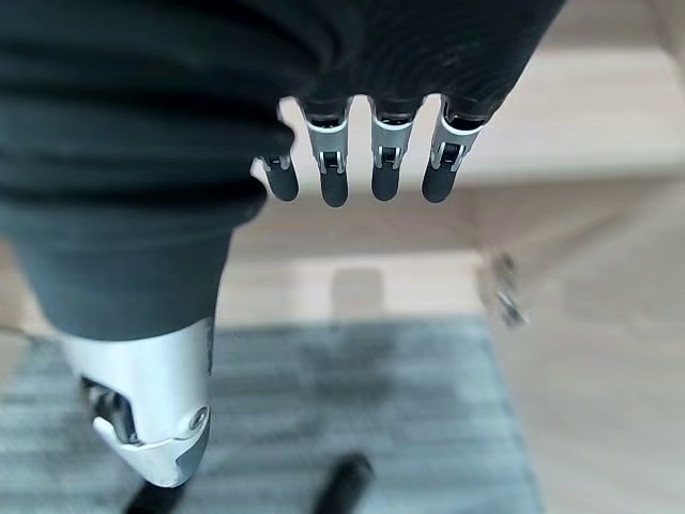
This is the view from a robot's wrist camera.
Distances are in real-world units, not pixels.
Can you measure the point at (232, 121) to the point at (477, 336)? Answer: Roughly 648 mm.
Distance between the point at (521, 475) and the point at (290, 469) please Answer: approx 371 mm
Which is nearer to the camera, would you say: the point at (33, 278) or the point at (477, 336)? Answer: The point at (33, 278) is nearer the lens.
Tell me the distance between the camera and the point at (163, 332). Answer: Somewhere near 87 mm.
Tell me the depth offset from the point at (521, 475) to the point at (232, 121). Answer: -481 mm.
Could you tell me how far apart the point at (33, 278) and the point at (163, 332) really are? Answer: That's roughly 29 mm.
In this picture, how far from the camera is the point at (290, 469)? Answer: Close to 561 mm.
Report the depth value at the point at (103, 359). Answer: Roughly 87 mm.
